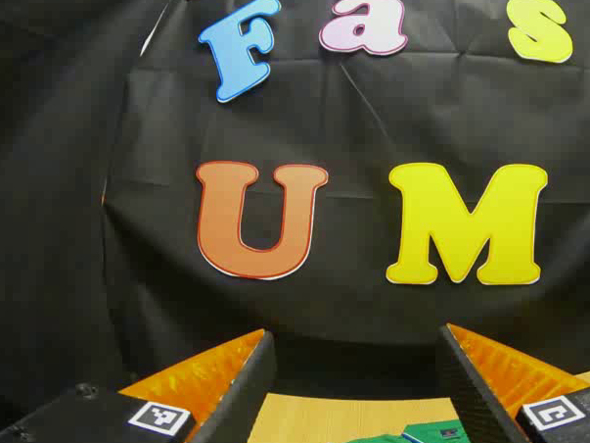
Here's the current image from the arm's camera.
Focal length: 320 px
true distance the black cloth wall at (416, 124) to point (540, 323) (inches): 23
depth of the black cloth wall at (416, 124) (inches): 21
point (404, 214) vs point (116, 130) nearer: point (404, 214)
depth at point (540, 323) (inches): 20
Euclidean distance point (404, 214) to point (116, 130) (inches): 28
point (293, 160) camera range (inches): 24
